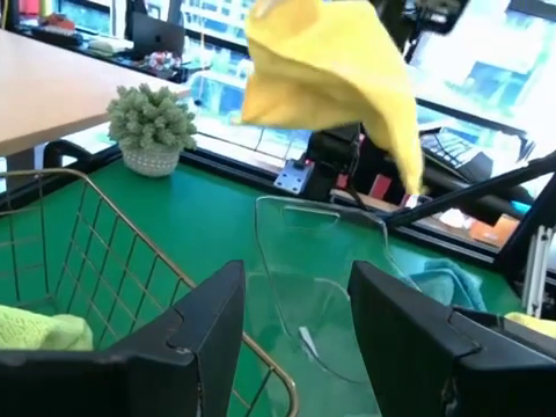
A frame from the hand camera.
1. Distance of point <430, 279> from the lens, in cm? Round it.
43 centimetres.
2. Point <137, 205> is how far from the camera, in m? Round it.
0.54 metres.
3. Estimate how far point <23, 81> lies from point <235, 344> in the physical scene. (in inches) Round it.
39 inches.
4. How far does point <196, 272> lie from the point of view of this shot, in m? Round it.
0.45 metres.
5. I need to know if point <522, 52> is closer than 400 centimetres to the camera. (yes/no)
Yes.
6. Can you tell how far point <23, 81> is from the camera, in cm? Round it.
83 centimetres.
